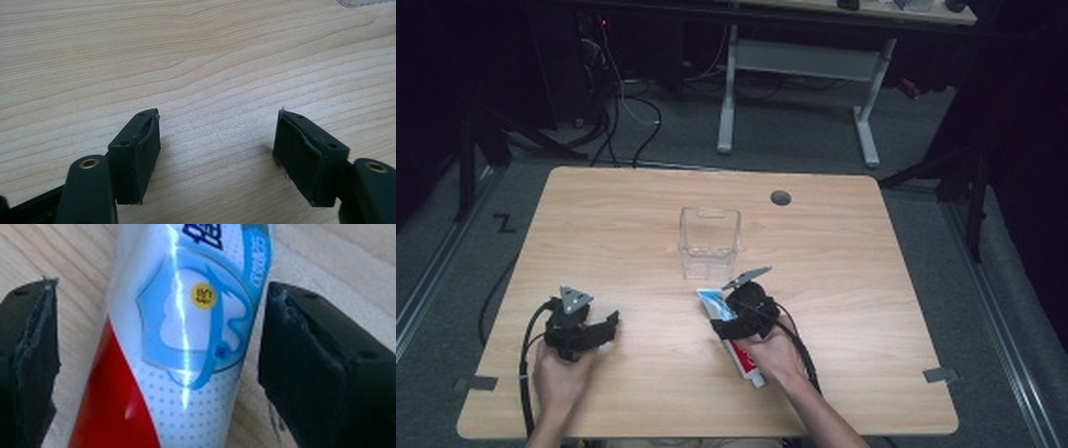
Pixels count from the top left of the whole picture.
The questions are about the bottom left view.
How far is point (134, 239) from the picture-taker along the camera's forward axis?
9.9 centimetres

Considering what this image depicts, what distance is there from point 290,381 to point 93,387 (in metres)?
0.040

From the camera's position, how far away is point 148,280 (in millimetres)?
94

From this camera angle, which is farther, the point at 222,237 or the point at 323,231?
the point at 323,231

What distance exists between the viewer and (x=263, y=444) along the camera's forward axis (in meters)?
0.127

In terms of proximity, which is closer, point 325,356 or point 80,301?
point 325,356

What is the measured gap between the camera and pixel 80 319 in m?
0.130

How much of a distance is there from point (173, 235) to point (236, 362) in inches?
1.20

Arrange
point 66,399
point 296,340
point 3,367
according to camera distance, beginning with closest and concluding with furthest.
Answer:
point 3,367 < point 296,340 < point 66,399

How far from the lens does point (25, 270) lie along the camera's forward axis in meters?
0.132

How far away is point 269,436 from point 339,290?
0.153 ft

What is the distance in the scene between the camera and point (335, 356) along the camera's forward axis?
0.079 m

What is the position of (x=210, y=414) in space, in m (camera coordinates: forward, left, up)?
(0.093, -0.002, -0.015)

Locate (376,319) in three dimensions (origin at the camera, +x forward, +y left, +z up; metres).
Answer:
(0.136, -0.050, 0.005)

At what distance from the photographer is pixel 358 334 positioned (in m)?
0.081

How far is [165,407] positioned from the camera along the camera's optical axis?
0.089 meters

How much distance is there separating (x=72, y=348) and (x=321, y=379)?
0.244 feet

